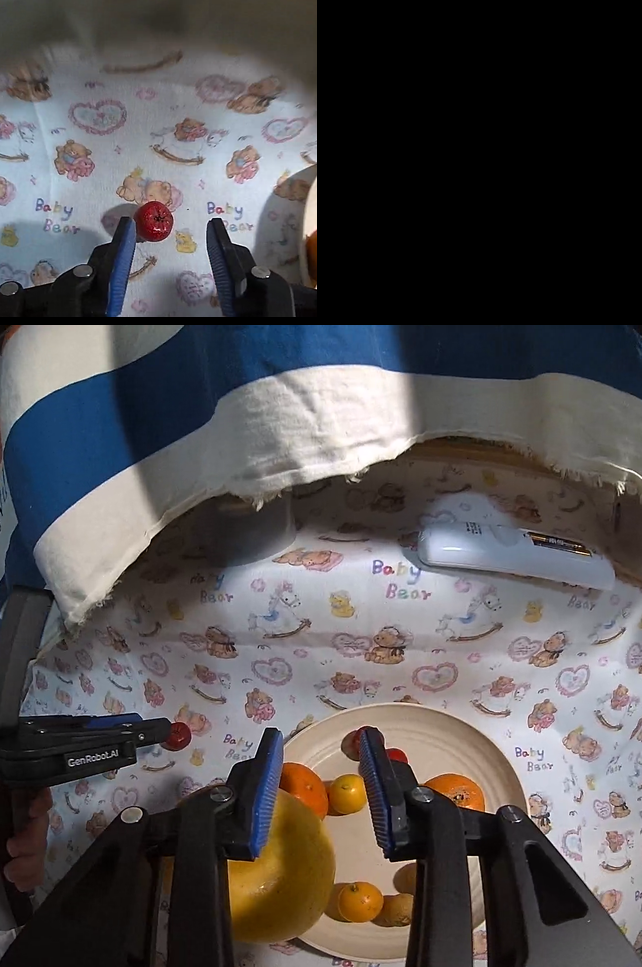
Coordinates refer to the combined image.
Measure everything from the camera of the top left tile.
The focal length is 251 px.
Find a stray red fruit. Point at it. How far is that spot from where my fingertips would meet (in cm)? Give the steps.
Where the fingertips would meet: at (167, 224), depth ≈ 13.1 cm
Stray red fruit: at (153, 220), depth ≈ 15.6 cm
Ahead = object depth − fingertip depth = 15.6 − 13.1 = 2.5 cm
Right of the fingertips ≈ -0.9 cm
Down from the fingertips ≈ 0.4 cm
Total distance = √(ahead² + right² + down²) = √(2.5² + (-0.9)² + 0.4²) = 2.7 cm
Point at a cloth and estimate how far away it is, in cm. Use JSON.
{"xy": [72, 140], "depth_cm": 16.1}
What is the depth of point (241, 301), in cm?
6.7
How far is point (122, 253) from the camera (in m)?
0.10
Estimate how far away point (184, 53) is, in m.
0.11
